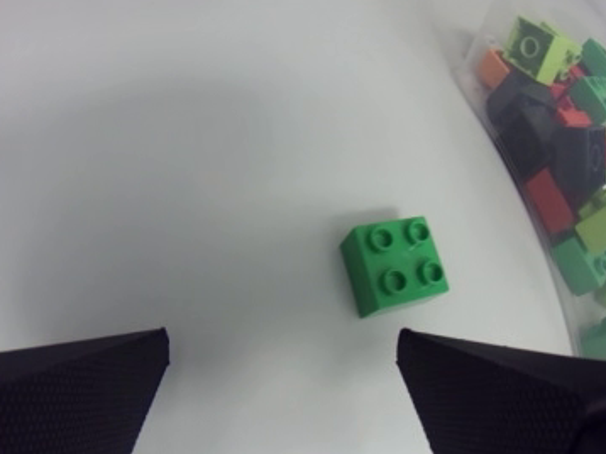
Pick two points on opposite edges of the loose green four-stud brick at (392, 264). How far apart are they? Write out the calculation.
Physical size ≈ 3.1 cm
Edges: (379, 222), (405, 304)
Size in pixels = √((405 − 379)² + (304 − 222)²) = 86 px
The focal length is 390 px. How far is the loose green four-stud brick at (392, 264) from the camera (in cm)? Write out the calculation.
Distance = focal length × physical size / size in pixels = 390 × 3.1 / 86 = 14.1 cm
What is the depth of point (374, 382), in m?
0.138
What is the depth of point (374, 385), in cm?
13.7
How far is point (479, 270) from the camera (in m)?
0.163
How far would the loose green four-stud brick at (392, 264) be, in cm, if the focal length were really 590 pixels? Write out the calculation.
Distance = focal length × physical size / size in pixels = 590 × 3.1 / 86 = 21.3 cm
